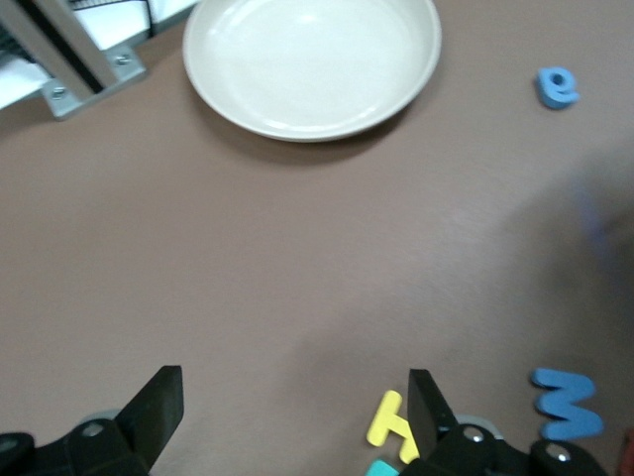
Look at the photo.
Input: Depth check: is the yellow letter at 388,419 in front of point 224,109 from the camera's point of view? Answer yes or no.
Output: Yes.
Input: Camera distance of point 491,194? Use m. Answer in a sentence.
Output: In this image, the depth of point 491,194 is roughly 0.272 meters.
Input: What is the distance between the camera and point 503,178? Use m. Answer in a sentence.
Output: Along the camera's viewing axis, point 503,178 is 0.276 meters out.
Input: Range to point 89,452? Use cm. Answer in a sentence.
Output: Seen from the camera, point 89,452 lies at a depth of 9.4 centimeters.
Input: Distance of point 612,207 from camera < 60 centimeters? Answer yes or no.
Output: Yes.
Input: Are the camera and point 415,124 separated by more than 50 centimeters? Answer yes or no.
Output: No.
